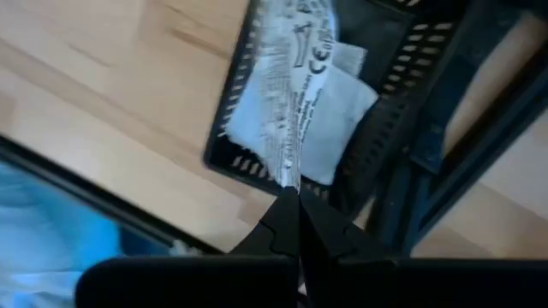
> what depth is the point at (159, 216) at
about 11.2 in
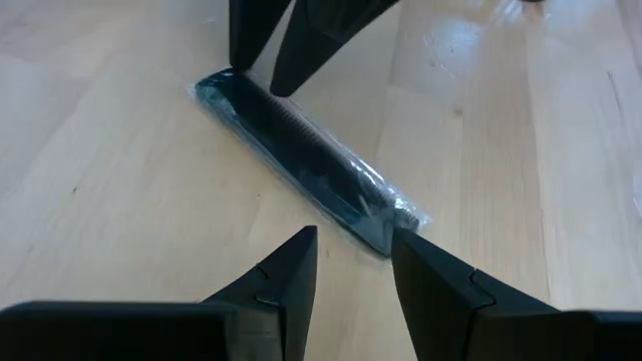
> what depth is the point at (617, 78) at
about 9.4 in
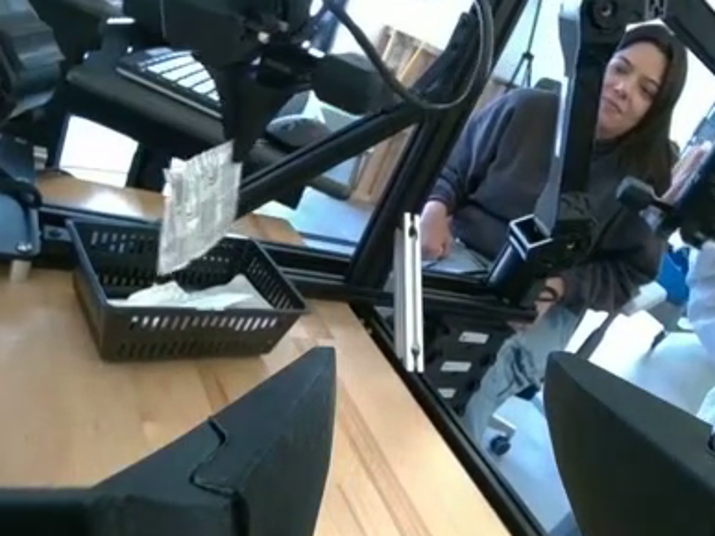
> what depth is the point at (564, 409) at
about 3.7 in
